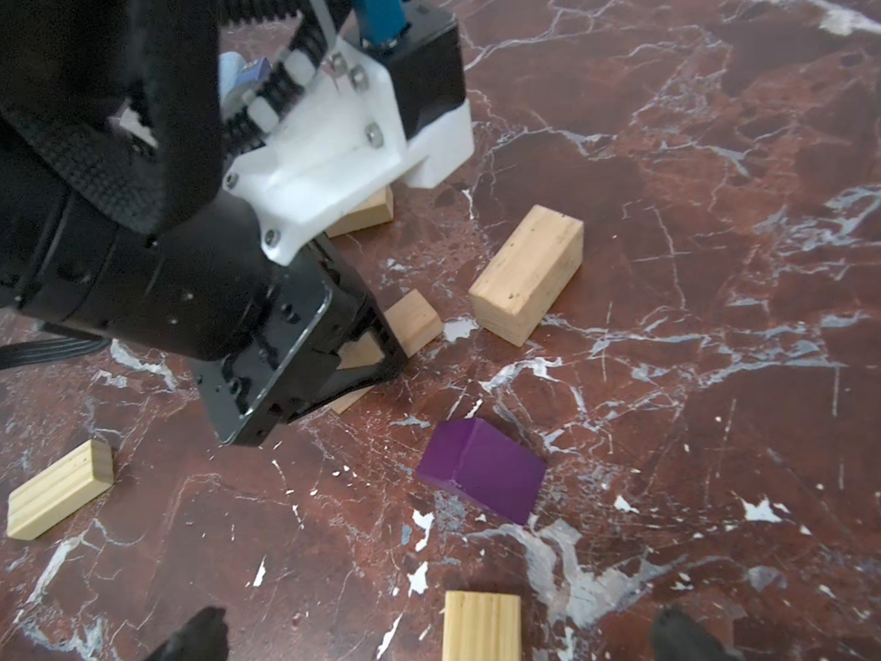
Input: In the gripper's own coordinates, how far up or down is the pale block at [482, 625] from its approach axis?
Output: Shift 6.7cm down.
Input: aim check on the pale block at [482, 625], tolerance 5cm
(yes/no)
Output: No
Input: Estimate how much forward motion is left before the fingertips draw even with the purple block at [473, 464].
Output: The purple block at [473, 464]: 8.7cm.
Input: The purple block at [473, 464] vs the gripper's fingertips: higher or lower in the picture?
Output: The purple block at [473, 464] is higher in the picture.
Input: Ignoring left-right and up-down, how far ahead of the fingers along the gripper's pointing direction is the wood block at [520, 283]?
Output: I'd say 14.6cm.
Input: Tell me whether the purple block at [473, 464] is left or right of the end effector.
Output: I'd say right.
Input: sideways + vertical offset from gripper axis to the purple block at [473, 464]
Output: Go 1.9cm right and 2.3cm down.
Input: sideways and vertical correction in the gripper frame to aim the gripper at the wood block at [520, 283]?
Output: The gripper should go 4.5cm right and 3.4cm up.
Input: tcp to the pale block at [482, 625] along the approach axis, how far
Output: The pale block at [482, 625] is 4.8cm ahead.
